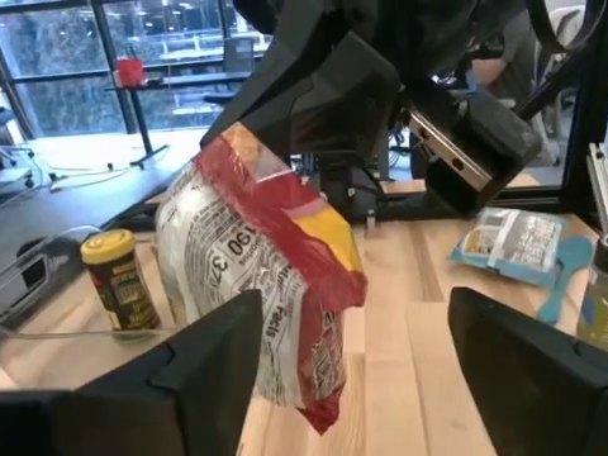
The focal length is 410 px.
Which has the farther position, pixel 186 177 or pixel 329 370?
pixel 186 177

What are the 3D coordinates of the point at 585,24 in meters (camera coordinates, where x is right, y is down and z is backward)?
(0.358, -0.259, -0.500)

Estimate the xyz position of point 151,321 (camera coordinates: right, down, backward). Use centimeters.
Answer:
(-16.3, 10.0, -44.7)

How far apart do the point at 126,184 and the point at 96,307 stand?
12.142ft

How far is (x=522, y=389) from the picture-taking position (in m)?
0.07

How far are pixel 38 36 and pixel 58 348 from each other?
496.3cm

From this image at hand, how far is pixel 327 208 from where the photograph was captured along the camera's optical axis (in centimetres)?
14.1

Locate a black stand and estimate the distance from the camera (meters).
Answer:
(142, 127), 4.440 meters

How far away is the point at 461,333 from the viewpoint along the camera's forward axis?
0.10 m

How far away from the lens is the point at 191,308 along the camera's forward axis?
156 mm

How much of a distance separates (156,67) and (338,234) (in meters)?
4.66

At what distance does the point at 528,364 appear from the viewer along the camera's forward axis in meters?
0.07

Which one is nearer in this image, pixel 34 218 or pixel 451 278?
pixel 451 278

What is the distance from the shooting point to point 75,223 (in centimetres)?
319.7

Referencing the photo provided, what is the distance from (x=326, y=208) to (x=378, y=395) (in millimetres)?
254

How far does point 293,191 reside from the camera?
14.0 cm

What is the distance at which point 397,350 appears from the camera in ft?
1.26

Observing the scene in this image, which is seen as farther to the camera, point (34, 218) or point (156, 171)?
point (156, 171)
